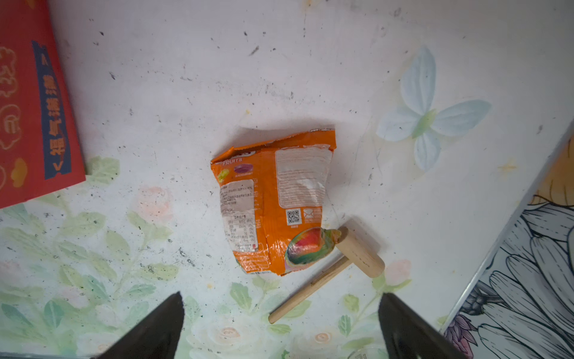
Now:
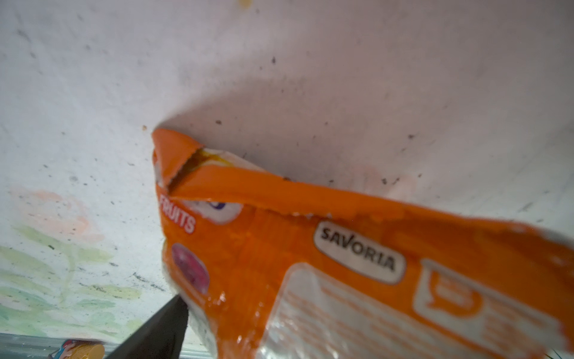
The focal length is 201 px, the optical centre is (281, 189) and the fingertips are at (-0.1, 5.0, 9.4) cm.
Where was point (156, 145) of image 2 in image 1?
[214, 157]
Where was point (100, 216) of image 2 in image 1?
[176, 200]
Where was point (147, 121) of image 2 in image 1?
[212, 149]
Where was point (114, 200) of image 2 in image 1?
[186, 190]
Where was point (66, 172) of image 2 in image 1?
[170, 175]
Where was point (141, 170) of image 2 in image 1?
[204, 171]
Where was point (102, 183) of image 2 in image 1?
[184, 180]
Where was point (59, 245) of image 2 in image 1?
[144, 226]
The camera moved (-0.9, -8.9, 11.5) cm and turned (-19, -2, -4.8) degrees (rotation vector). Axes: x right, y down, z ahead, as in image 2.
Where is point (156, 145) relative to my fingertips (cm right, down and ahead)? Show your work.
Same point in image 1: (214, 157)
Lens distortion: small, but non-square pixels can throw off triangulation
Depth ≈ 7.7 cm
Right of the camera = (x − centre x) × depth / focal length = (156 − 281) × 7.7 / 201 = -4.8 cm
Down from the camera = (y − centre y) × depth / focal length = (145 − 189) × 7.7 / 201 = -1.7 cm
From the fingertips = (right, down, depth) − fingertips = (-4.8, -1.7, 7.7) − (-0.1, 5.0, 9.4) = (-4.7, -6.7, -1.7) cm
Between the fingers? no
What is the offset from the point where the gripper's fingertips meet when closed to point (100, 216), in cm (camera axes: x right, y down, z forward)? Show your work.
Same point in image 1: (176, 200)
Lens distortion: small
With the camera's turn undone = (176, 200) rotated by (19, 2, 4.8) degrees = (183, 123)
Disparity in y = 123 − 216 = -93 px
Pixels from centre = 123 − 189 = -66 px
Depth = (focal length × move down − pixels from centre × move ahead) / disparity = (201 × (-8.9) − (-66) × 11.5) / (-93) = (-1788.9 − (-759)) / (-93) = -1029.9 / (-93) = 11.1 cm
Right of the camera ≈ -10.0 cm
Down from the camera ≈ 1.3 cm
From the fingertips = (right, down, depth) − fingertips = (-10.0, 1.3, 11.1) − (-0.1, 5.0, 9.4) = (-9.9, -3.7, 1.7) cm
Between the fingers? no
